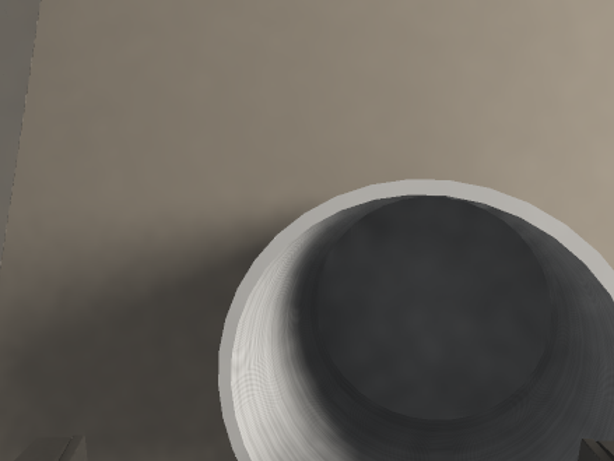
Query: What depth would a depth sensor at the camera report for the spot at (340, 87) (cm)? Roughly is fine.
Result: 21 centimetres
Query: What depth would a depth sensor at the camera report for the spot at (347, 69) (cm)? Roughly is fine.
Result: 21 centimetres
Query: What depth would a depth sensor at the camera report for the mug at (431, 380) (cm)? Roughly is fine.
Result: 20 centimetres
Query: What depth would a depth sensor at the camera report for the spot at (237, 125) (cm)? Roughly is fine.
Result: 22 centimetres
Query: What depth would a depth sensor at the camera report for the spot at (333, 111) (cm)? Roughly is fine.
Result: 21 centimetres
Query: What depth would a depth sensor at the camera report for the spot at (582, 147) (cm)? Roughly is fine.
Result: 19 centimetres
